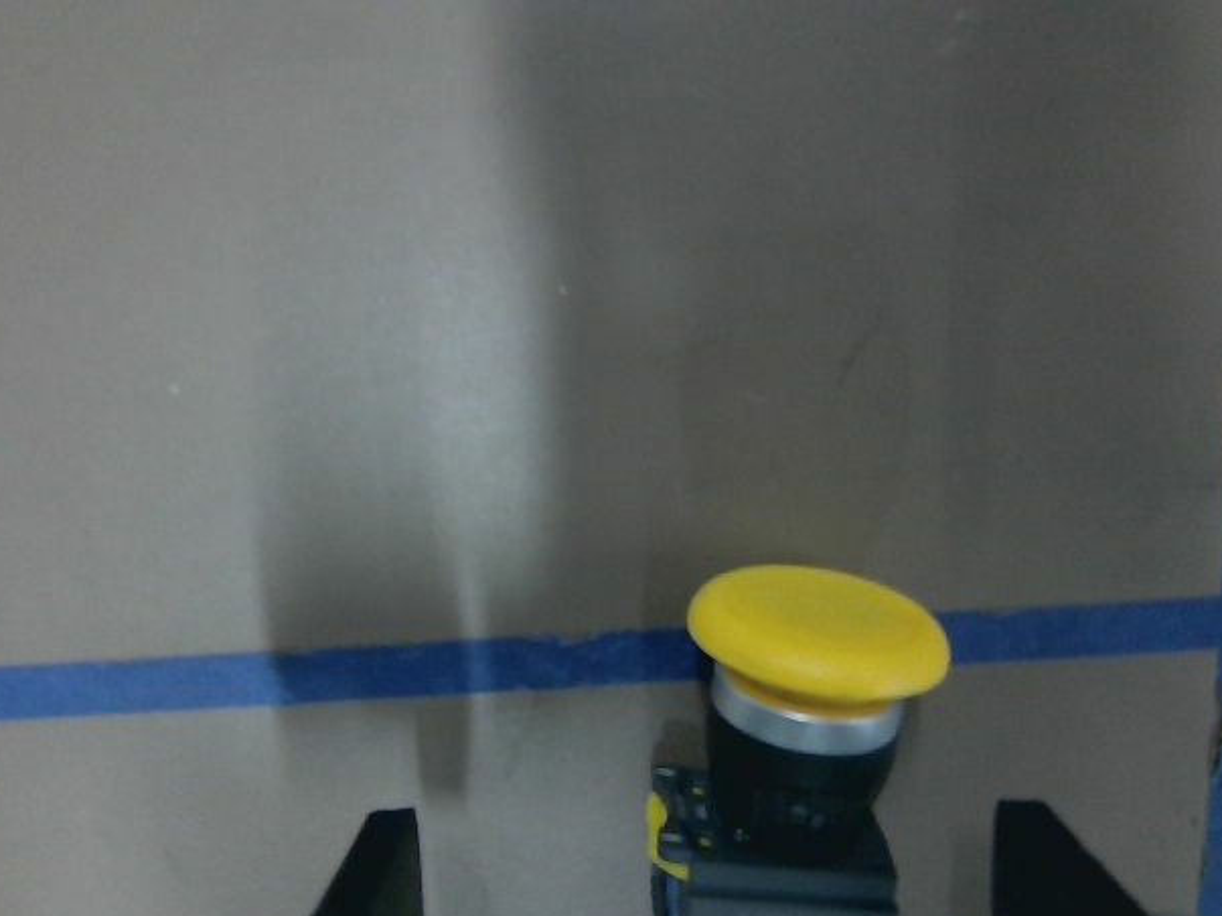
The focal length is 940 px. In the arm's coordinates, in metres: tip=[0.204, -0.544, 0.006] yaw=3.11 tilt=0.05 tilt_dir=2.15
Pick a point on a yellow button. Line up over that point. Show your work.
Yellow button: at (819, 637)
Going straight down, the gripper lands at: (698, 827)
Offset right in the image ≈ 0.016 m
Offset up in the image ≈ 0.039 m
Image right, in the arm's axes = (cos(yaw), sin(yaw)) = (cos(3.11), sin(3.11)) = (-1.000, 0.032)
Image up, in the arm's axes = (-sin(yaw), cos(yaw)) = (-0.032, -1.000)
Move = offset right * image right + offset up * image up = 0.016 * (-1.000, 0.032) + 0.039 * (-0.032, -1.000) = (-0.017, -0.038) m
Target = tip + move = (0.204, -0.544) + (-0.017, -0.038) = (0.187, -0.582) m
Length of the move = sqrt((-0.017)^2 + (-0.038)^2) = 0.042 m
Lined up before moving (within 0.02 m)? 0.042 >= 0.02, so no
